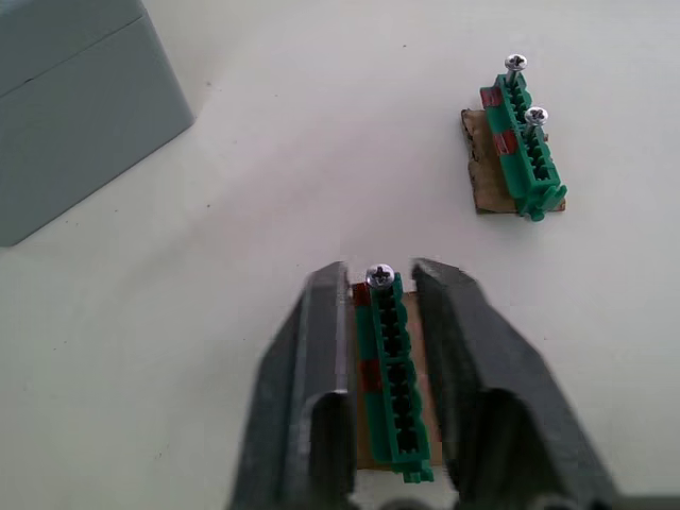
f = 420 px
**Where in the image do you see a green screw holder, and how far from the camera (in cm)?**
(x=391, y=372), 9.9 centimeters

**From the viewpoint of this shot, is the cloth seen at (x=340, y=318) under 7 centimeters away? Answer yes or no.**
I'd need a view that shows the cloth, and this one doesn't.

